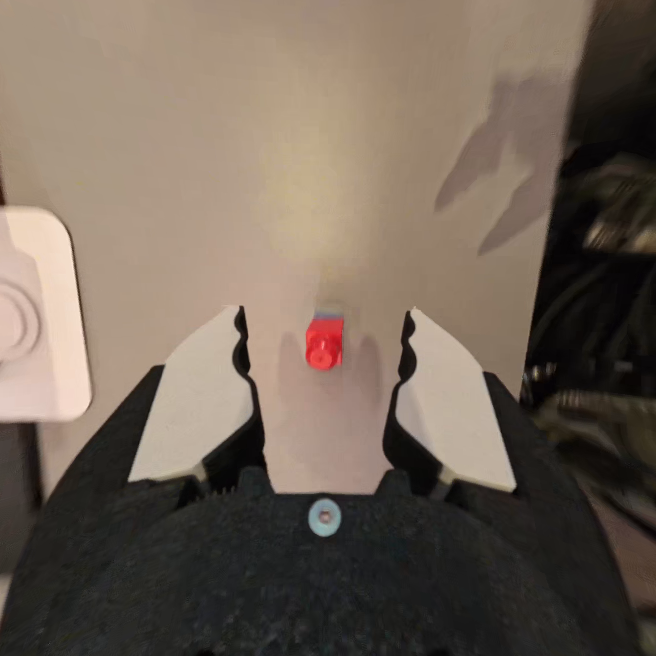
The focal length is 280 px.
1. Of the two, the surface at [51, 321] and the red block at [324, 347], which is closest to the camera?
red block at [324, 347]
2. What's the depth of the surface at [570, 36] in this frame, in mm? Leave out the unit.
273
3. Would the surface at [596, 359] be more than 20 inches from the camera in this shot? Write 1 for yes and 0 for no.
0
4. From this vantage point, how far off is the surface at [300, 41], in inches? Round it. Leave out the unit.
10
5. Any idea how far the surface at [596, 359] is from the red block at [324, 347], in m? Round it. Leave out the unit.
0.34
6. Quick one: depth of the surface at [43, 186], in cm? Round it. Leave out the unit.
28
